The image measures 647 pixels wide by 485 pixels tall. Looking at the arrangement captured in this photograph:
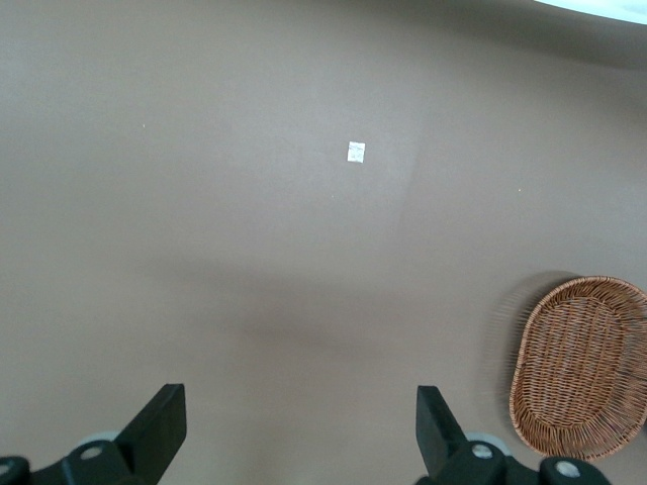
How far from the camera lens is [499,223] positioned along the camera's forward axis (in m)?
0.606

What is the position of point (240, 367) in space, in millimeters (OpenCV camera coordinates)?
(-138, 191, 626)

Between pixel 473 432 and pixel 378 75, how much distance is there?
0.589 metres

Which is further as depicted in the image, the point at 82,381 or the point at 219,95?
the point at 82,381

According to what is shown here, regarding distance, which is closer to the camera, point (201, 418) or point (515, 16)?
point (515, 16)

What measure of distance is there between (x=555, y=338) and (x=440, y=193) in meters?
0.303

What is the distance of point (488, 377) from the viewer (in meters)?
0.638

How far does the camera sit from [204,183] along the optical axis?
1.925 feet

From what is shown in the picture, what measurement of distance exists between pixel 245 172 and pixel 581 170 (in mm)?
514

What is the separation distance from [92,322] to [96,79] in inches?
14.40

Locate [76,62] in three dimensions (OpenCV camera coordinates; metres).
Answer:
(-0.359, -0.267, 0.559)

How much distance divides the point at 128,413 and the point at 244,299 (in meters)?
0.275

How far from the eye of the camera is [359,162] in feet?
1.926

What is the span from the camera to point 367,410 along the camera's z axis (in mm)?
639

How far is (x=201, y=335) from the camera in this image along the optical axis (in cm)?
61.7

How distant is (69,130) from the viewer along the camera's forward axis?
57.3 centimetres

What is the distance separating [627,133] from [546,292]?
27.0 cm

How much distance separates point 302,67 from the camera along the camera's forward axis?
0.566m

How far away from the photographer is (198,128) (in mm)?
575

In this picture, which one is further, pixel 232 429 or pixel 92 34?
pixel 232 429

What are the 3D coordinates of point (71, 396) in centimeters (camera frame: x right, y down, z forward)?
(-40.8, 23.8, 62.2)
